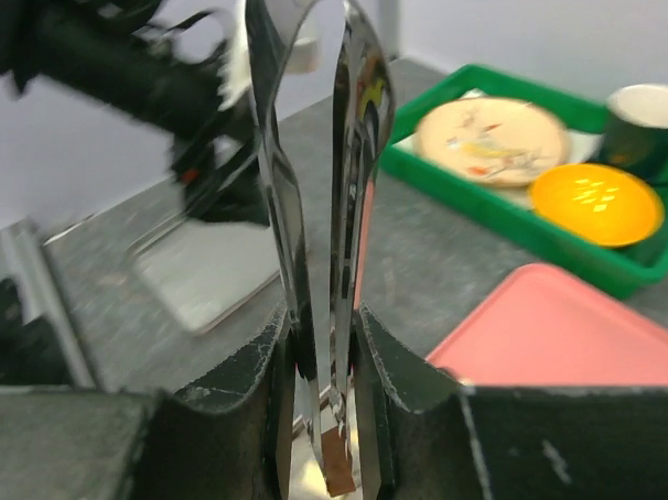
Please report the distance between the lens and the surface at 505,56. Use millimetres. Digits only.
695
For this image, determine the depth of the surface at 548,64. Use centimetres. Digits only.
64.6
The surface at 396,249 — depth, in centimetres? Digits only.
52.1
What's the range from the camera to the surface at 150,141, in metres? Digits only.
0.684
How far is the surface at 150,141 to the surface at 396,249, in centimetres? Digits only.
43.9
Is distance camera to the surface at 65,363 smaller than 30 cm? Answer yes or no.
no
